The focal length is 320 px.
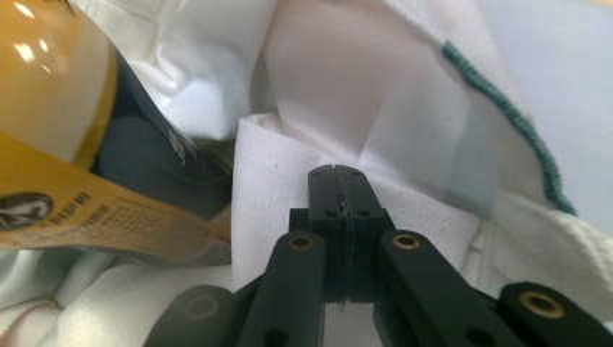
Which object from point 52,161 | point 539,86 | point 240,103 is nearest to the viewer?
point 52,161

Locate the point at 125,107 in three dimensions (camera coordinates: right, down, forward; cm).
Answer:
(-4.3, -1.6, 7.5)

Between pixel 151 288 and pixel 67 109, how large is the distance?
0.194 ft

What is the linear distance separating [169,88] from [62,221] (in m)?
0.099

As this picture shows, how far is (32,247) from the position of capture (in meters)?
0.077

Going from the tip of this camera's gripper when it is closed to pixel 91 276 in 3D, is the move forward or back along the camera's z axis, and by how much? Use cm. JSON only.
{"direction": "forward", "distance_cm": 3.6}

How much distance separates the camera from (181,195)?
104mm

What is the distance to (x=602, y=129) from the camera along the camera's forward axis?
0.158m

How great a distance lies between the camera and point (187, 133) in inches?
5.59

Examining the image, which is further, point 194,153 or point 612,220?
point 612,220

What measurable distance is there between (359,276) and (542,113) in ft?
0.512

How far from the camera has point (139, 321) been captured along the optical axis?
9.2 cm

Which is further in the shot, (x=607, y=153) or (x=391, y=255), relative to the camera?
(x=607, y=153)

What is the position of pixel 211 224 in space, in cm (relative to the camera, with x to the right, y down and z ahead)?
(-3.8, 2.1, 12.5)

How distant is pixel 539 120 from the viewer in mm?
166

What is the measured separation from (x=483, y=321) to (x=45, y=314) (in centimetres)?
16.2

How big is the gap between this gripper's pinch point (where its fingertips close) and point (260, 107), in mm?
58

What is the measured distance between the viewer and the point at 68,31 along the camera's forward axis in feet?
0.210

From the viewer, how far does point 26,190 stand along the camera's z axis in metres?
0.059

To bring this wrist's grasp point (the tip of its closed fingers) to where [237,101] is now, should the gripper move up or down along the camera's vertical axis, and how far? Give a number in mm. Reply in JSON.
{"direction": "up", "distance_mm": 38}

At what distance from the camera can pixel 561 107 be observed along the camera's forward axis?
16.6cm

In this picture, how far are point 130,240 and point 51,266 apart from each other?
2.82 inches

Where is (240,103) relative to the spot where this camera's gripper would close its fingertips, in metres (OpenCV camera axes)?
(-0.038, -0.037, 0.026)

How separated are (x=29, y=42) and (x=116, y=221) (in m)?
0.046

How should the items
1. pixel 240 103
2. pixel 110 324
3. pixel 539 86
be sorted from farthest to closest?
pixel 539 86 → pixel 240 103 → pixel 110 324

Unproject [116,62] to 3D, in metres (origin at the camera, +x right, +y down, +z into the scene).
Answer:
(-0.045, -0.026, 0.075)

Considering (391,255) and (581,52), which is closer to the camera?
(391,255)
